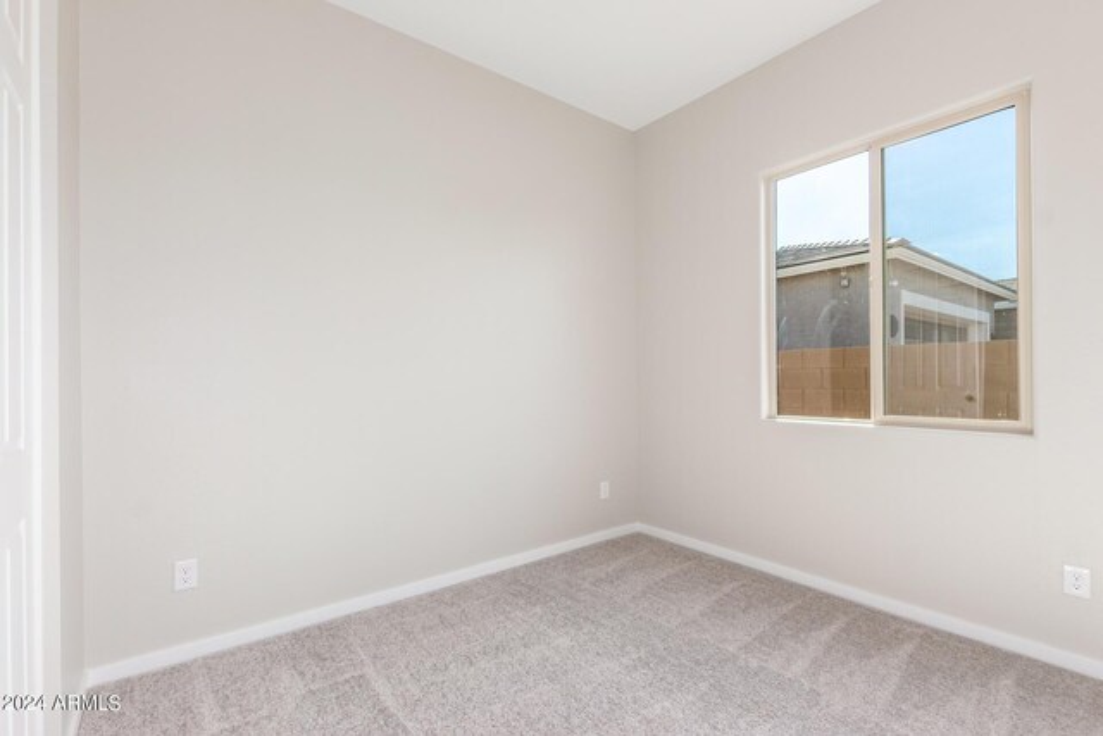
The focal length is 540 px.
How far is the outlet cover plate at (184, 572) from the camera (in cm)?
214.6
